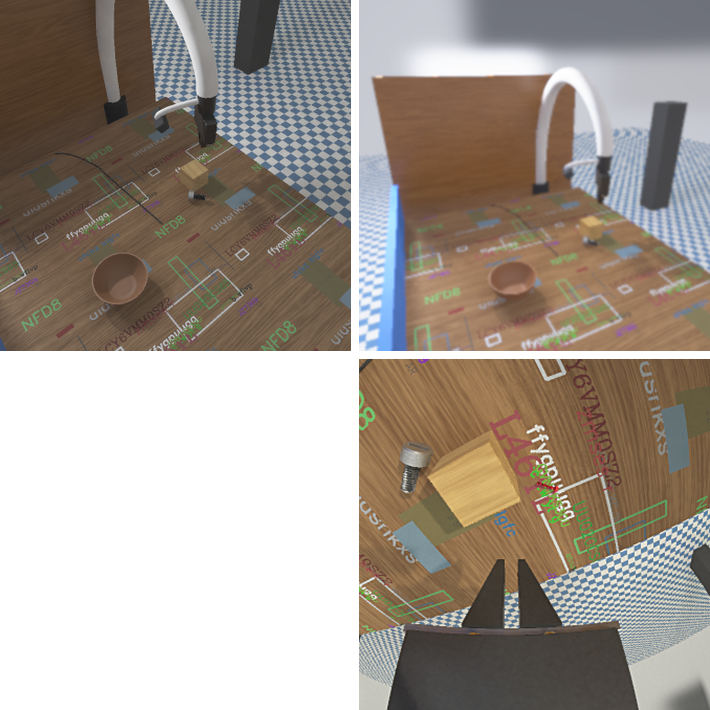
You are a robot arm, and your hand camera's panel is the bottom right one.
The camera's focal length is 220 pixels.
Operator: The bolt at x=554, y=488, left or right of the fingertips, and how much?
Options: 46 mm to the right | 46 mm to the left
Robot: 46 mm to the right
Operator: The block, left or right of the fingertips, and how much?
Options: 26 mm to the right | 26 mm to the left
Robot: 26 mm to the left
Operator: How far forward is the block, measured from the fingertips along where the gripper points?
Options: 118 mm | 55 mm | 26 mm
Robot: 55 mm
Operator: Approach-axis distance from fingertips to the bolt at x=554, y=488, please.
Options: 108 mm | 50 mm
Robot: 108 mm
